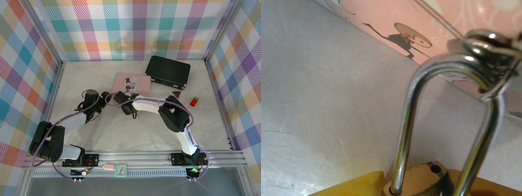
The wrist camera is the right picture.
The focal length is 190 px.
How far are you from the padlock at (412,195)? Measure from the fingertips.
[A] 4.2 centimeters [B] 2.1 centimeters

B

